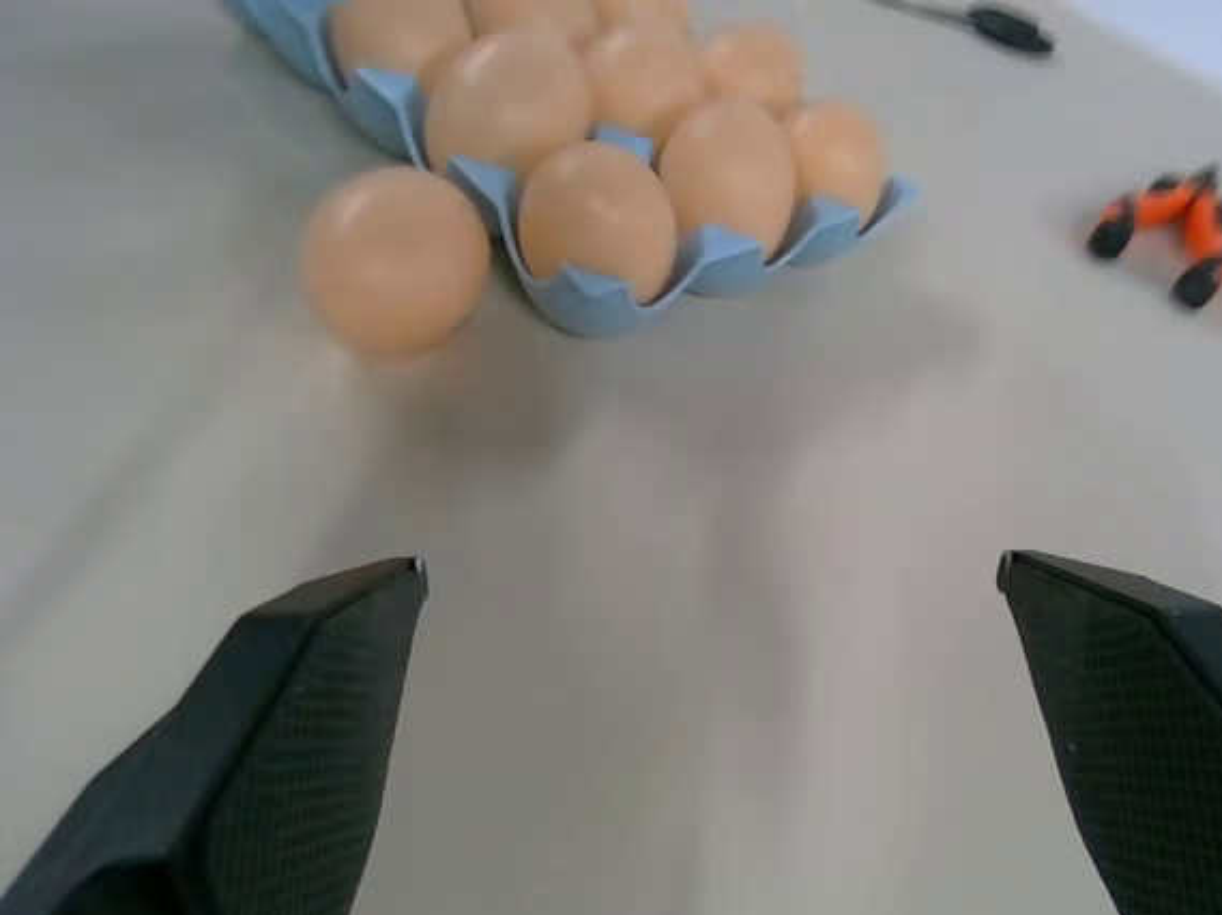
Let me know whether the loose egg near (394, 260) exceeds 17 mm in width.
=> Yes.
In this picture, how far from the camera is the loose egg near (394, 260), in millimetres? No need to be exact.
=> 189 mm.
